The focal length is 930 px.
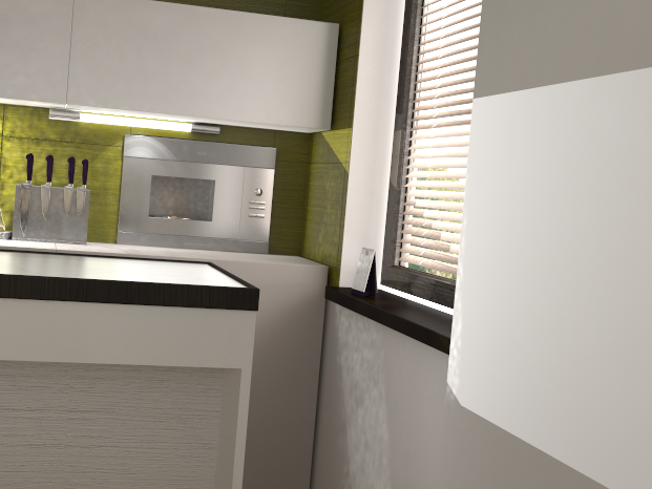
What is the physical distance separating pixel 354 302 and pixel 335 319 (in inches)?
14.8

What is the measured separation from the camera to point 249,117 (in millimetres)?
3695

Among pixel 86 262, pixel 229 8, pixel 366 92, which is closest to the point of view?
pixel 86 262

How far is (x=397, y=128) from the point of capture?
3.57 metres

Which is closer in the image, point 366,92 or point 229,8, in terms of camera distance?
point 366,92

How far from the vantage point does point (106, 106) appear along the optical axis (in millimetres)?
3524

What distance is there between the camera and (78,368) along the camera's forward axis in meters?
2.32

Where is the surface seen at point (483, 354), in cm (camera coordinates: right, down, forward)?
(37, 26, 223)

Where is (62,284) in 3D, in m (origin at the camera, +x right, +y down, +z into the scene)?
(-0.60, 0.09, 2.09)

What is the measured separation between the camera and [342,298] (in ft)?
11.2

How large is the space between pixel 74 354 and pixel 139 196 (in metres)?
1.86

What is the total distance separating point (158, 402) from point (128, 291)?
393 mm

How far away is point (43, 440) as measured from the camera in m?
2.31

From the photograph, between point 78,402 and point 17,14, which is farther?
point 17,14

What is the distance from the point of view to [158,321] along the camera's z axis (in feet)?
7.11

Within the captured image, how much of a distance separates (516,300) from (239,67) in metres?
1.93

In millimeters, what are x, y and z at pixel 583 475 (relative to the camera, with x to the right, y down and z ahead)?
(487, 440, 1822)

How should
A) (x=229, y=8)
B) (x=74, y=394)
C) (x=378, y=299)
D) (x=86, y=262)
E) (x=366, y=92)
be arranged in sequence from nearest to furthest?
(x=74, y=394) < (x=86, y=262) < (x=378, y=299) < (x=366, y=92) < (x=229, y=8)

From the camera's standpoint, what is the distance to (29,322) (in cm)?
208

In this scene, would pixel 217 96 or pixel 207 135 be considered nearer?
pixel 217 96

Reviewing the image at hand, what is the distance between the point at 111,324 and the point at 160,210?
1.85 m

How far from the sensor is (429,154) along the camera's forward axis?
11.1 ft

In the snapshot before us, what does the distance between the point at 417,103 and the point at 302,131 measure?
0.67 m
